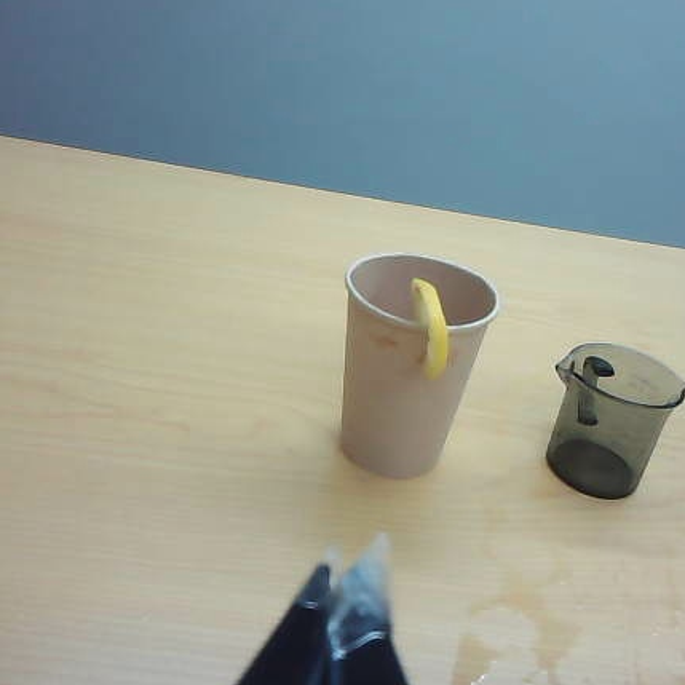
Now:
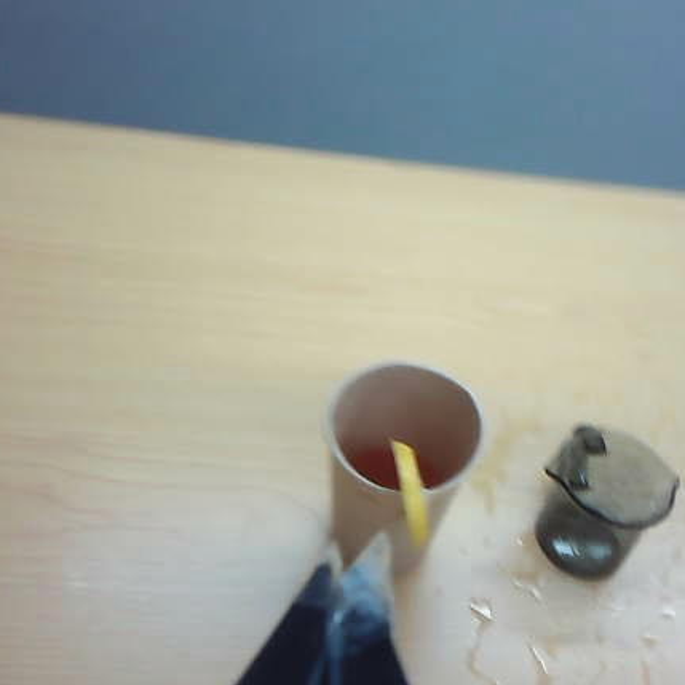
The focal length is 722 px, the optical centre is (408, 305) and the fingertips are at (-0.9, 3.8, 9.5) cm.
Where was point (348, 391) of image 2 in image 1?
[368, 267]
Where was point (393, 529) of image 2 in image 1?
[410, 397]
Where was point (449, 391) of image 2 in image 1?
[462, 275]
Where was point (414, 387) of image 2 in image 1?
[428, 270]
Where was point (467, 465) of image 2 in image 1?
[485, 318]
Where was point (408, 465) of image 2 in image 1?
[432, 299]
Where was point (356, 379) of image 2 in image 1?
[376, 260]
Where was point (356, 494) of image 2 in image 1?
[375, 342]
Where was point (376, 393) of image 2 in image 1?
[394, 272]
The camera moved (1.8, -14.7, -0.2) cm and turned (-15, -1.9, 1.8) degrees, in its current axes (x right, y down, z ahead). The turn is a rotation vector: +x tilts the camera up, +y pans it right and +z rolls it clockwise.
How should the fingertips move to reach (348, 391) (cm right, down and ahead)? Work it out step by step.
In image 1: (368, 267)
Lens distortion: small
With the camera's turn undone = (368, 267) rotated by (15, 1.9, -1.8) degrees = (386, 71)
Shift in y = 71 − 391 = -320 px
Pixels from centre = 71 − 305 = -234 px
Depth = (focal length × move down − pixels from centre × move ahead) ÷ shift = (722 × (-14.7) − (-234) × (-0.2)) ÷ (-320) = (-10613.4 − 46.8) ÷ (-320) = -10660.2 ÷ (-320) = 33.3 cm
Right of the camera = (x − centre x) × depth ÷ focal length = (348 − 408) × 33.3 ÷ 722 = -2.8 cm
Down from the camera = (y − centre y) × depth ÷ focal length = (391 − 305) × 33.3 ÷ 722 = 4.0 cm
Offset = (right, down, depth) − fingertips = (-2.8, 4.0, 33.3) − (-0.9, 3.8, 9.5) = (-1.9, 0.2, 23.8) cm
Between the fingers? no
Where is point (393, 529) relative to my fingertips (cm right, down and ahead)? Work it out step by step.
In image 1: (410, 397)
Lens distortion: small
With the camera's turn undone = (410, 397) rotated by (15, 1.9, -1.8) degrees = (434, 206)
Shift in y = 206 − 529 = -323 px
Pixels from centre = 206 − 305 = -99 px
Depth = (focal length × move down − pixels from centre × move ahead) ÷ shift = (722 × (-14.7) − (-99) × (-0.2)) ÷ (-323) = (-10613.4 − 19.8) ÷ (-323) = -10633.2 ÷ (-323) = 32.9 cm
Right of the camera = (x − centre x) × depth ÷ focal length = (393 − 408) × 32.9 ÷ 722 = -0.7 cm
Down from the camera = (y − centre y) × depth ÷ focal length = (529 − 305) × 32.9 ÷ 722 = 10.2 cm
Offset = (right, down, depth) − fingertips = (-0.7, 10.2, 32.9) − (-0.9, 3.8, 9.5) = (0.2, 6.4, 23.4) cm
Between the fingers? no
